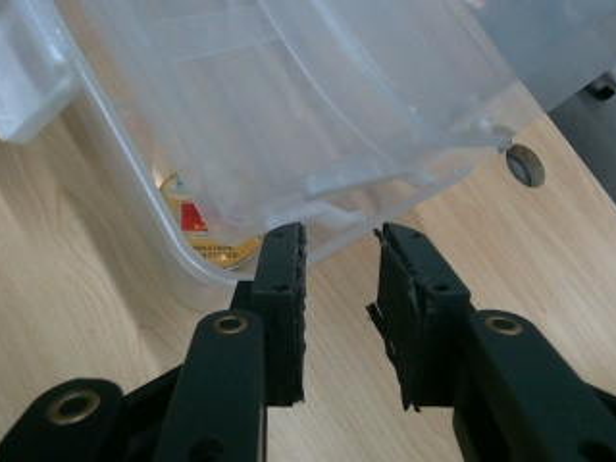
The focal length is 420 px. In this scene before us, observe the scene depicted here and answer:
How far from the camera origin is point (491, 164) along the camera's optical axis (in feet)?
1.31

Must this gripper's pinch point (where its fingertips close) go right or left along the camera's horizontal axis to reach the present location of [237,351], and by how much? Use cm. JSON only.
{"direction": "left", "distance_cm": 1.9}

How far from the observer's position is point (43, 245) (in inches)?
9.47

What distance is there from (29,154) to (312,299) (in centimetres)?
20.1

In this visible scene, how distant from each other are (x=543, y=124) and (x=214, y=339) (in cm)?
49.0

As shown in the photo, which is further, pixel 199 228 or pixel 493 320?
pixel 199 228

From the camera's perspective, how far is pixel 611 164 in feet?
4.91

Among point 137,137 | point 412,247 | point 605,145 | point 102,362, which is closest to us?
point 412,247

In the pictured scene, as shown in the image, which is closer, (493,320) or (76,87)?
(493,320)

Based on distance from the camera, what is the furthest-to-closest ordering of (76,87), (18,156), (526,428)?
(18,156), (76,87), (526,428)

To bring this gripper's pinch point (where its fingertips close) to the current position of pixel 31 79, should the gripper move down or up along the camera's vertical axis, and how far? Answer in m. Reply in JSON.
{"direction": "up", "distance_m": 0.077}

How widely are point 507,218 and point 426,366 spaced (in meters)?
0.34

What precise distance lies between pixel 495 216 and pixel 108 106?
32.4cm

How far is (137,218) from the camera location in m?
0.27

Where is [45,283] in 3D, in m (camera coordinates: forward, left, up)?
(0.234, 0.148, -0.030)

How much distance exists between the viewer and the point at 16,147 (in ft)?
0.84

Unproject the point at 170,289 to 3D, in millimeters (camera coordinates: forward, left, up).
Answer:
(257, 84, -36)

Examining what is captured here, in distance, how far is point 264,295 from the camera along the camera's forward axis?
7.6 cm

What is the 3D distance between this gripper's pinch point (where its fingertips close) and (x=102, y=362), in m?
0.18

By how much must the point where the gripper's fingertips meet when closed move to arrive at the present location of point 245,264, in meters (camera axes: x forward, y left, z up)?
(0.140, 0.046, -0.014)

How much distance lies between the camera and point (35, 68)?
0.19m

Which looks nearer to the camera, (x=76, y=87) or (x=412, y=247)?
(x=412, y=247)

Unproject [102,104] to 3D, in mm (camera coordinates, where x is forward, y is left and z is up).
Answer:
(179, 88, 54)

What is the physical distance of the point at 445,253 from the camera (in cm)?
34.2

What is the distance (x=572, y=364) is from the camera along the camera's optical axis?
1.132 feet

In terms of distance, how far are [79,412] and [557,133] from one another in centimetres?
51.6

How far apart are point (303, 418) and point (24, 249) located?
191 millimetres
